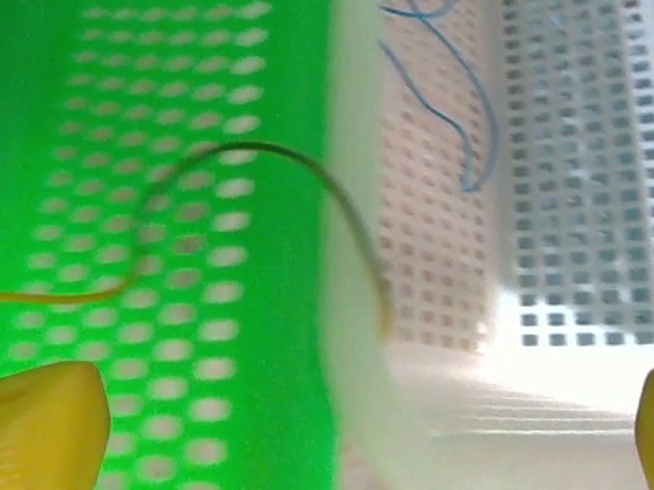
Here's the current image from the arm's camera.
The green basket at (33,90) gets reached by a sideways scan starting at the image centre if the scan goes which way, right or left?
Left.
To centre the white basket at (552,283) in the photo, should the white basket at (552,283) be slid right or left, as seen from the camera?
Left.
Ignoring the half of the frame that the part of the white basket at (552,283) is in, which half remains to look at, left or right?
Left.
